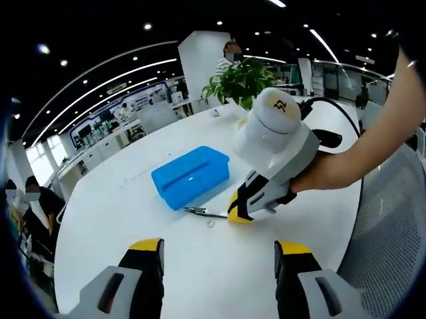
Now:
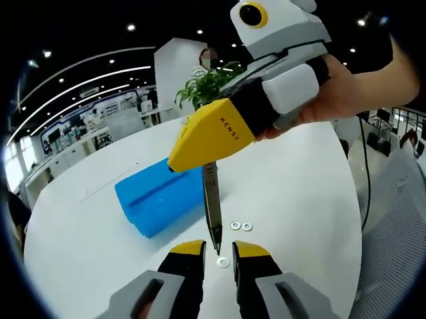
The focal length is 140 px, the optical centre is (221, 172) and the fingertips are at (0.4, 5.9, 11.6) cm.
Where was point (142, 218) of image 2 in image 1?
[173, 196]
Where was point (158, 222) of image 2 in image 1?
[185, 198]
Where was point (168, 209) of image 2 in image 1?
[192, 187]
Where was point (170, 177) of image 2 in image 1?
[198, 164]
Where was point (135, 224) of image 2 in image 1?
[166, 201]
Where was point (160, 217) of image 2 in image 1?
[186, 194]
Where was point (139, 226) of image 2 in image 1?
[169, 202]
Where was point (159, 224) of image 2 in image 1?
[186, 199]
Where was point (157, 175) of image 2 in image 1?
[186, 163]
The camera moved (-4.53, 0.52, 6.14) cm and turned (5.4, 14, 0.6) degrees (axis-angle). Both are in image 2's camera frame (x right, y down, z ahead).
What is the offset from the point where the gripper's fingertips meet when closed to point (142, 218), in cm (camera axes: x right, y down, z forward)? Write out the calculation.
Same point in image 1: (173, 196)
Lens distortion: too large to triangulate
Depth by eye ≈ 15.7 cm
Right of the camera ≈ -10.3 cm
Down from the camera ≈ 6.1 cm
From the fingertips = (right, down, depth) - fingertips = (-10.3, 6.1, 15.7) - (0.4, 5.9, 11.6) = (-10.7, 0.2, 4.1) cm
Would closing now pinch that exact spot? no
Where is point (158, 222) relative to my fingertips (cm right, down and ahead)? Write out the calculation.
Same point in image 1: (185, 198)
Lens distortion: too large to triangulate
Depth by eye ≈ 18.0 cm
Right of the camera ≈ -9.1 cm
Down from the camera ≈ 7.3 cm
From the fingertips = (right, down, depth) - fingertips = (-9.1, 7.3, 18.0) - (0.4, 5.9, 11.6) = (-9.5, 1.4, 6.4) cm
Would closing now pinch that exact spot? no
